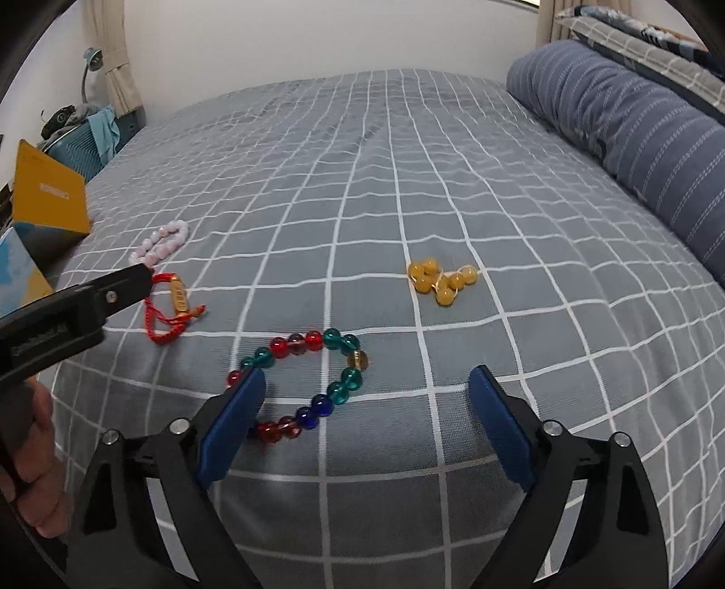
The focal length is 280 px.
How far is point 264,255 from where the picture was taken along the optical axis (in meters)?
0.19

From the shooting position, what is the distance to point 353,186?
265mm

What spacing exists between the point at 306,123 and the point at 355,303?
1.683 ft

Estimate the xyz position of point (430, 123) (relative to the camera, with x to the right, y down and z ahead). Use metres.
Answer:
(0.118, -0.338, 0.466)

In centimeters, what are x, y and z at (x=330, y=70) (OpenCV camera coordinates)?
(-14.4, -80.8, 75.3)

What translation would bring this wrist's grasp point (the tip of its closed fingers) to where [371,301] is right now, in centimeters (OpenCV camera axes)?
(-0.1, -3.3, 2.9)

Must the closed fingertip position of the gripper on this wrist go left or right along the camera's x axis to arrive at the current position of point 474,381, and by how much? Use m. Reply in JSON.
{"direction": "right", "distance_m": 0.043}

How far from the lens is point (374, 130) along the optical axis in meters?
0.43

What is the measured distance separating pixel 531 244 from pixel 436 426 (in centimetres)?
15.9

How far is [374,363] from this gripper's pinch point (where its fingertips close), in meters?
0.005

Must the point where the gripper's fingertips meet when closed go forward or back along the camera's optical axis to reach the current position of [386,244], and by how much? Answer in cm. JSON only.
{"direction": "forward", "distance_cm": 6.4}

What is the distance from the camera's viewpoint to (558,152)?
394 mm

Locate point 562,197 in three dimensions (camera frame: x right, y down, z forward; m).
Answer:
(0.226, -0.115, 0.257)

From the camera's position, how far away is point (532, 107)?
21.91 inches

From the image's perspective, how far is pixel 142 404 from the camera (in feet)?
0.36

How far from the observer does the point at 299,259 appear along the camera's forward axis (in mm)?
185

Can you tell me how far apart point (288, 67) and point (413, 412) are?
1.12 metres

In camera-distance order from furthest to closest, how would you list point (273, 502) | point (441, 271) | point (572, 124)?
1. point (572, 124)
2. point (441, 271)
3. point (273, 502)

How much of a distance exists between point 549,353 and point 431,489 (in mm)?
94

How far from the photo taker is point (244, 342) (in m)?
0.14

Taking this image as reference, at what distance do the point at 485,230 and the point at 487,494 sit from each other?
0.600 ft

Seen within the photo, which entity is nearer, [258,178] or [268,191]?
[268,191]

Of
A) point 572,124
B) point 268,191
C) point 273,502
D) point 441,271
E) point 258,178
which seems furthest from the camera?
point 572,124

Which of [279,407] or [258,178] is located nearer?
[279,407]

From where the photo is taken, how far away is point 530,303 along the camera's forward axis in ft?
0.49

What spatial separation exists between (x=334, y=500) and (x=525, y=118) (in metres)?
0.85

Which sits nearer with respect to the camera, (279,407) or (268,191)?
(279,407)
